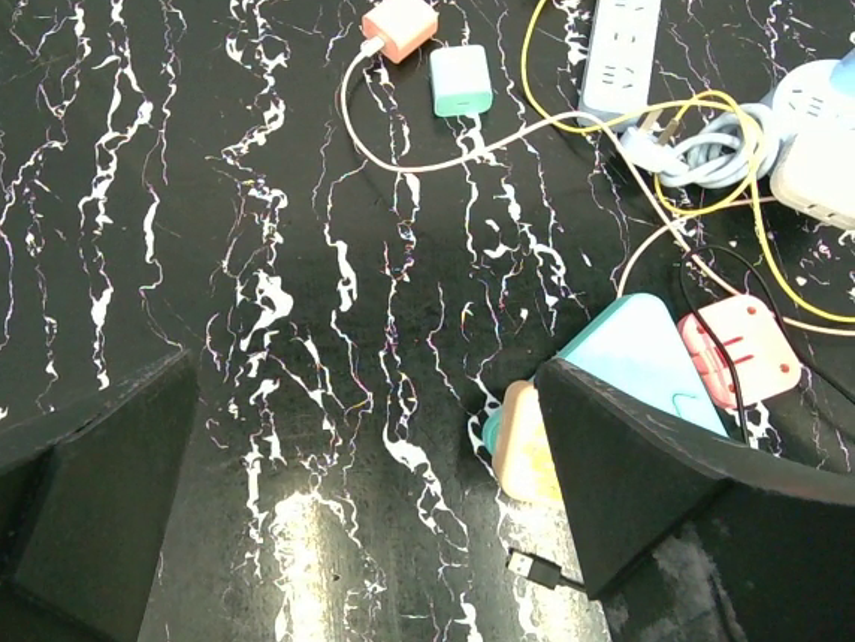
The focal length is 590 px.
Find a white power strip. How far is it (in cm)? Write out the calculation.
Pixel: (618, 77)
Edge pixels: (594, 19), (656, 28)
Apparent size = √((656 − 594)² + (28 − 19)²) = 63 px
Physical size ≈ 4.5 cm
Depth = focal length × physical size / apparent size = 590 × 4.5 / 63 = 42.1 cm
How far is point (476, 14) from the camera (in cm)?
47.3
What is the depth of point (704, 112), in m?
0.43
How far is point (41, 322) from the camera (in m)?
0.42
